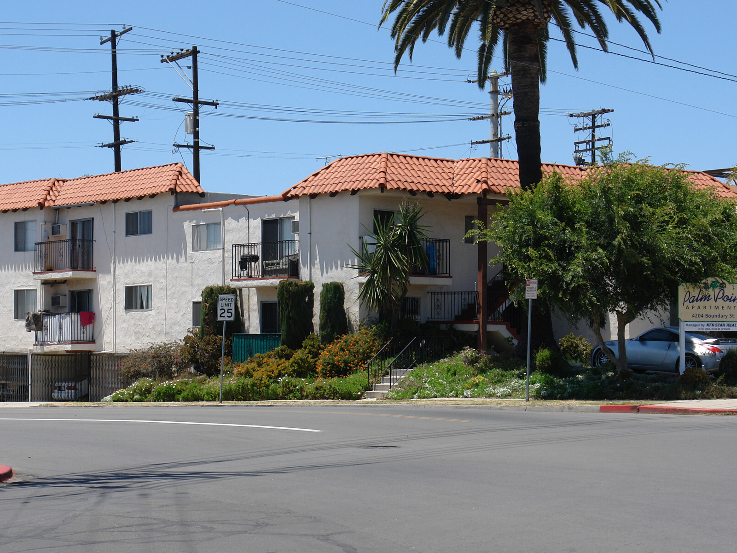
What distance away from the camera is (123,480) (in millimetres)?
11728

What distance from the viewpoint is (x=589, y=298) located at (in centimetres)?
2264

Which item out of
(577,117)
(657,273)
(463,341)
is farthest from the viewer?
(577,117)

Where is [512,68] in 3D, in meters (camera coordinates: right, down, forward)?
(4.18, -6.04, 26.68)

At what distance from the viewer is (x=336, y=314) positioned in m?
29.8

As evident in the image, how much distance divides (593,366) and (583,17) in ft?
33.8

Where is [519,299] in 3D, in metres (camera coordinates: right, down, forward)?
(4.14, 0.63, 25.18)

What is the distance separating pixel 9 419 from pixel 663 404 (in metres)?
16.2

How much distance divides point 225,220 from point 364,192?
21.4ft

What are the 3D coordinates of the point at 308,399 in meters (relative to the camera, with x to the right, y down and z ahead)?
(-1.80, 3.67, 27.33)

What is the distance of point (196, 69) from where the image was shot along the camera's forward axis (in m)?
42.3

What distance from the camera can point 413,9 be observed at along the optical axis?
87.0 feet

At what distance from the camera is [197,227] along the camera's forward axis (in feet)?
114

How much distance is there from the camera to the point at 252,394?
28134 mm

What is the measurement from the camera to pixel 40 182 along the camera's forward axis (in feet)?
132

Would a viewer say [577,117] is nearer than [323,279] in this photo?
No

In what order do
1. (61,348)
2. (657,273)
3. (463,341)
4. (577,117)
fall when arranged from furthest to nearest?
(577,117) > (61,348) > (463,341) > (657,273)

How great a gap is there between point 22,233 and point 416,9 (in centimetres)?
2185

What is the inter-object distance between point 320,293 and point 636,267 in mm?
11579

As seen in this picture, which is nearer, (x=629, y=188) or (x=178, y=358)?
(x=629, y=188)

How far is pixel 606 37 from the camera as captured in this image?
87.1 ft

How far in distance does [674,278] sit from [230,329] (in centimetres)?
1624
